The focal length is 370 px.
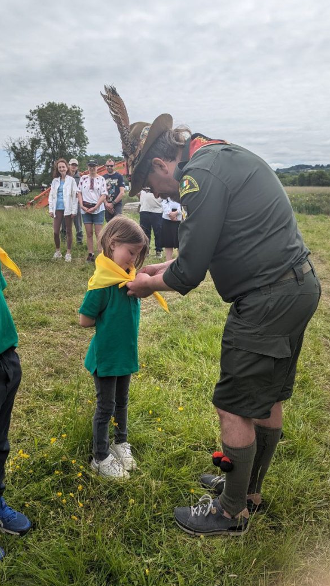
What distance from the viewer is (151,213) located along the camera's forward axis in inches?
302

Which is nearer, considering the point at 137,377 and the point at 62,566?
the point at 62,566

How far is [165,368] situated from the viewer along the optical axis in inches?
141

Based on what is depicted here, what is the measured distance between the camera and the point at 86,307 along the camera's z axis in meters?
2.09

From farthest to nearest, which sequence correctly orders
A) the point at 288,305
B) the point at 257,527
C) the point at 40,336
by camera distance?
the point at 40,336
the point at 257,527
the point at 288,305

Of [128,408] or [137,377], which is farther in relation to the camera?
[137,377]

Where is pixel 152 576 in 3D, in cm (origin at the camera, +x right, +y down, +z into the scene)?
(-6, 130, 173)

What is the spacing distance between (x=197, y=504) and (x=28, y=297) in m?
4.33

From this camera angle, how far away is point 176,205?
268 inches

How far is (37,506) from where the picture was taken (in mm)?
2068

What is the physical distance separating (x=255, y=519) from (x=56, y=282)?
509 cm

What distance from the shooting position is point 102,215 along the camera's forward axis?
774cm

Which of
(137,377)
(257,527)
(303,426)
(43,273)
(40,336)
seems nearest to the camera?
(257,527)

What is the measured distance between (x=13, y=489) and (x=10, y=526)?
0.27 m

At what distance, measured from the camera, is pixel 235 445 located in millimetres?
1794

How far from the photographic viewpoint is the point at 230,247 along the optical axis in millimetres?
1667

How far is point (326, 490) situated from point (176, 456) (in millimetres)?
925

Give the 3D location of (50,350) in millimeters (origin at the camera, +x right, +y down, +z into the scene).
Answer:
(-1233, 612, 4039)

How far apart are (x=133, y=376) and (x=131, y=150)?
2.04 metres

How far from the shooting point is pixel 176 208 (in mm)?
6737

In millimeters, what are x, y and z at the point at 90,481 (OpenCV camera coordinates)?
(-435, 1106, 2208)

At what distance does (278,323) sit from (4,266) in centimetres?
694

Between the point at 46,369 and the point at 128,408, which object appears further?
the point at 46,369
